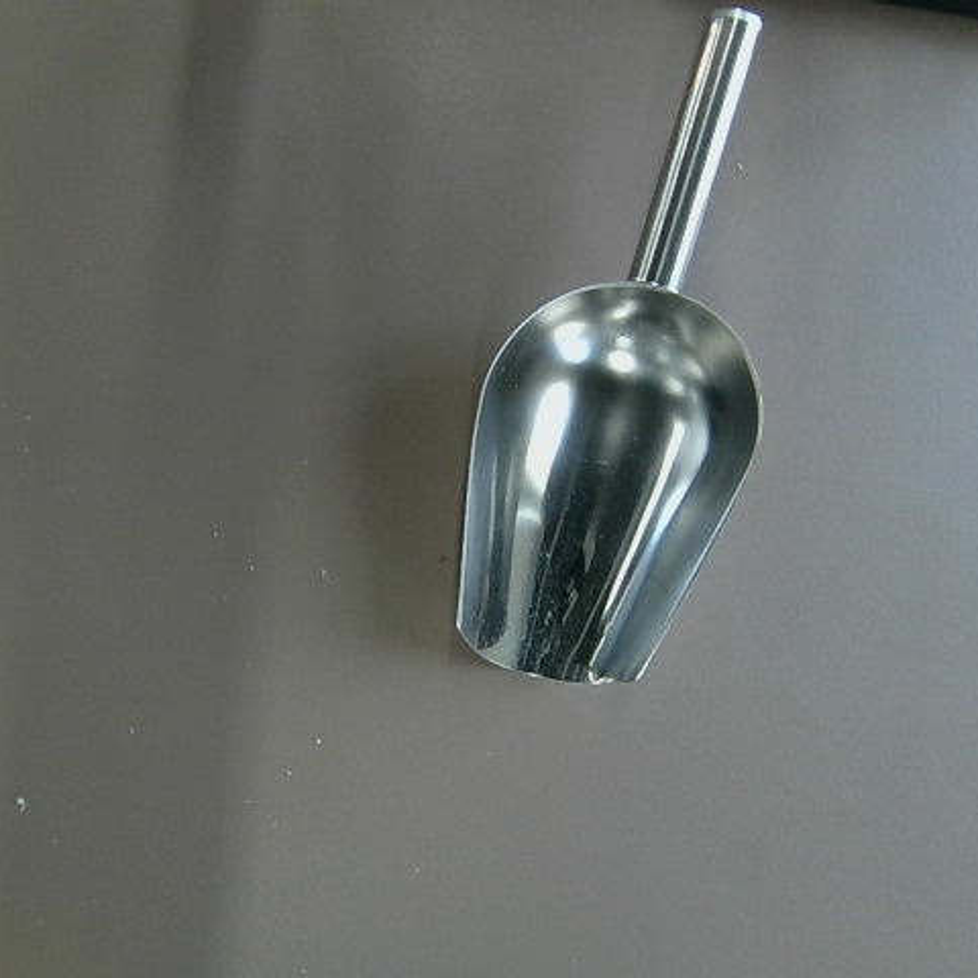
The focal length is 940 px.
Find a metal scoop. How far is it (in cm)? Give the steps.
Pixel: (616, 432)
Edges: (551, 302), (758, 405)
Size in the image = √((758 - 551)² + (405 - 302)²) = 231 px
Physical size ≈ 7.9 cm
Distance from the camera = focal length · physical size / size in the image = 940 · 7.9 / 231 = 32.1 cm
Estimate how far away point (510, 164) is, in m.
0.36
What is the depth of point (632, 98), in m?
0.36
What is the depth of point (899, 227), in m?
0.36
